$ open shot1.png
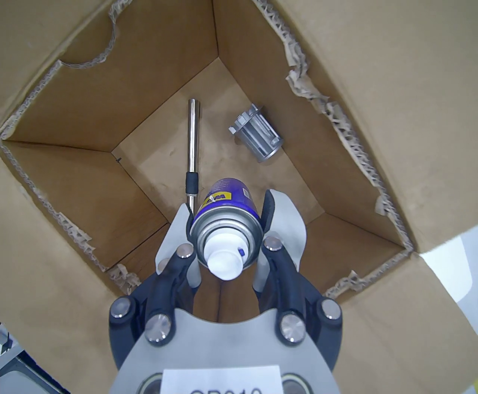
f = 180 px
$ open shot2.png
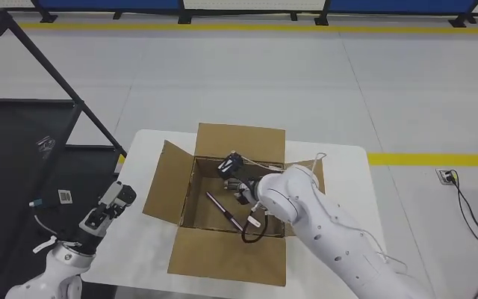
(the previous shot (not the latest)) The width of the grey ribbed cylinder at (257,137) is 0.043 metres.
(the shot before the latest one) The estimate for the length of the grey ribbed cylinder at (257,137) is 0.069 metres.
